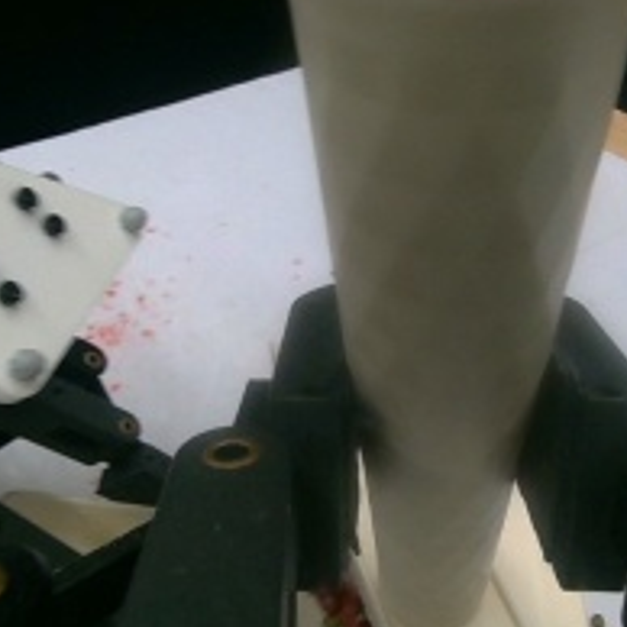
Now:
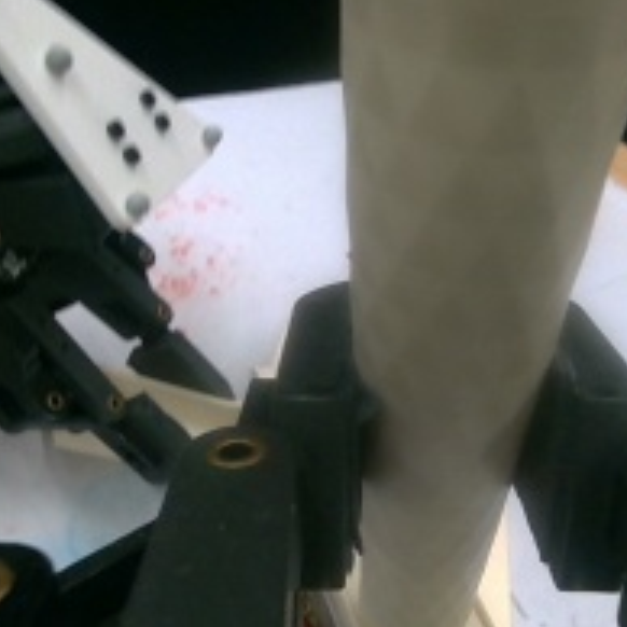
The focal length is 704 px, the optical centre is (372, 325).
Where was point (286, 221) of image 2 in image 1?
[222, 239]
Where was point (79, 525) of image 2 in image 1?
out of view
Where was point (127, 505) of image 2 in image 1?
hidden
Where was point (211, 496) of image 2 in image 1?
on the gripper
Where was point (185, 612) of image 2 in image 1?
on the gripper
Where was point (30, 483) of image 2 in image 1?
out of view
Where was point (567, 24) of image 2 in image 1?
on the gripper
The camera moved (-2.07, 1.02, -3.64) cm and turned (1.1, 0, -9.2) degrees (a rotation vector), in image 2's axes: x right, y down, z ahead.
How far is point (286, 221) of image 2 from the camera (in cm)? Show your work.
In image 1: (222, 239)
Lens distortion: small
Corrected for the turn = (222, 239) rotated by (-1.1, 0, 9.2) degrees = (237, 230)
Shift in x = 237 − 286 = -49 px
Pixels from centre = 237 − 372 = -135 px
Depth = (focal length × move right − pixels from centre × move ahead) / shift = (704 × (-2.07) − (-135) × (-3.64)) / (-49) = (-1457.28 − 491.4) / (-49) = -1948.68 / (-49) = 39.8 cm
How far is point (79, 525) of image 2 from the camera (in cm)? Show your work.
In image 1: out of view, so can't triangulate
Estimated depth ≈ 24.3 cm
